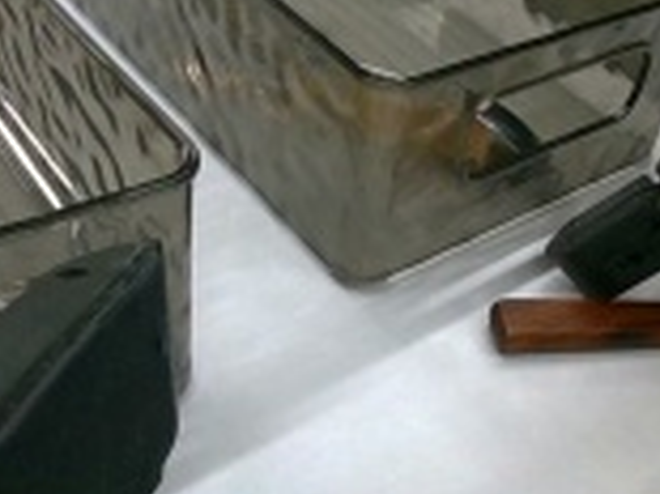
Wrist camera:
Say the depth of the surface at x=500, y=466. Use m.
0.245 metres from the camera.
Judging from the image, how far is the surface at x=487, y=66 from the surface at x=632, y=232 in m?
Straight line: 0.068 metres.
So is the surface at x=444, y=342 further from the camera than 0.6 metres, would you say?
No
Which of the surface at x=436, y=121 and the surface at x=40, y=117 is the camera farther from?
The surface at x=40, y=117.
